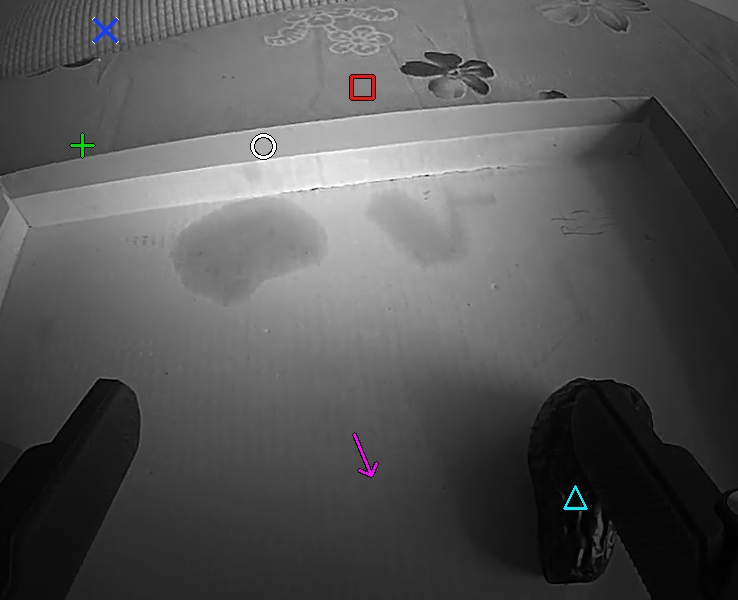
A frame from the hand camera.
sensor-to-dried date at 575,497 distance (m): 0.131
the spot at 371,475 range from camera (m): 0.163
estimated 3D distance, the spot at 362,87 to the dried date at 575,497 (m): 0.223
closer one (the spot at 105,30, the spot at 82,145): spot at 82,145
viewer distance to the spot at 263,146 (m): 0.219
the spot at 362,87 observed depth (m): 0.278
